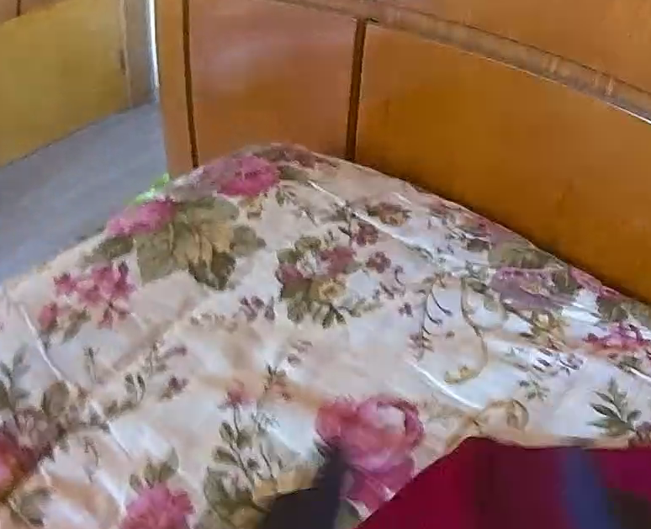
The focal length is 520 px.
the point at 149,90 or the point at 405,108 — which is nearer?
the point at 405,108

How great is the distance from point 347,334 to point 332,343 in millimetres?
12

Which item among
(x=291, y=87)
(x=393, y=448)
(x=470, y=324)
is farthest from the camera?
(x=291, y=87)

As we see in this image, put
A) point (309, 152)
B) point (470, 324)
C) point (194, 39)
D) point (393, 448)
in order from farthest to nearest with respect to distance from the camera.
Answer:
point (194, 39) → point (309, 152) → point (470, 324) → point (393, 448)

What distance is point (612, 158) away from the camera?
0.378 metres

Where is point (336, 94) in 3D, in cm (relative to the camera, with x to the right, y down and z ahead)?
(0.6, -19.9, 58.8)

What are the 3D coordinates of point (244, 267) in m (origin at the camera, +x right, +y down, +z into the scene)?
(-0.057, 0.001, 0.360)

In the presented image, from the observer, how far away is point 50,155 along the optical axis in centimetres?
173.6

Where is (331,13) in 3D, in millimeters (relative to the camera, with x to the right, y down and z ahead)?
(-7, -284, 542)

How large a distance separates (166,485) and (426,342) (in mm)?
177

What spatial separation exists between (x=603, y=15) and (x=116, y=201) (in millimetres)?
1432

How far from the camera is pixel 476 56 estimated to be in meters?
0.433

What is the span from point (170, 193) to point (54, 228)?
3.926ft

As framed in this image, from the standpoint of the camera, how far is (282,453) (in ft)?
0.813

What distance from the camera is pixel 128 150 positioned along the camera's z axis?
1.726 m

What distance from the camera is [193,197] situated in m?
0.412

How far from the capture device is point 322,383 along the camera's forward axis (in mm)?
284

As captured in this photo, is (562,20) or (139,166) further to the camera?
(139,166)

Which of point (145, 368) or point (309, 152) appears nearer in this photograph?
point (145, 368)

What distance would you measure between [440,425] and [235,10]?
633 mm

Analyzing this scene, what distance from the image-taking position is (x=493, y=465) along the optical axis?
0.226 m

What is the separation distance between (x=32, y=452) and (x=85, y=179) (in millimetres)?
1544

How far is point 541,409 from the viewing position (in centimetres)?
26.9
